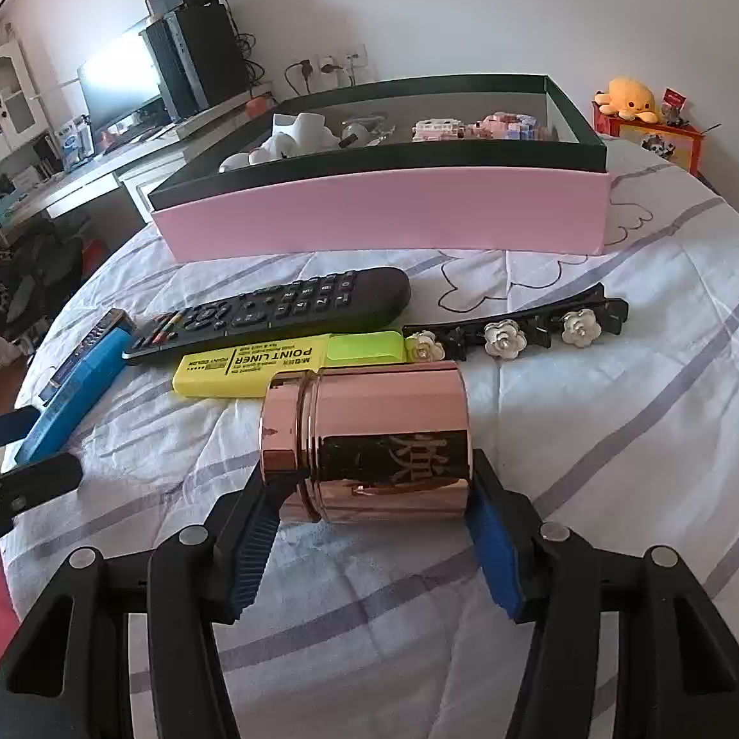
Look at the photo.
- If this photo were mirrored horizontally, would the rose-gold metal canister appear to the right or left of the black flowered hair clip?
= right
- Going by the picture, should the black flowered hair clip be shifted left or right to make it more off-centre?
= right
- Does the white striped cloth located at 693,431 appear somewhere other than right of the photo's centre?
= no
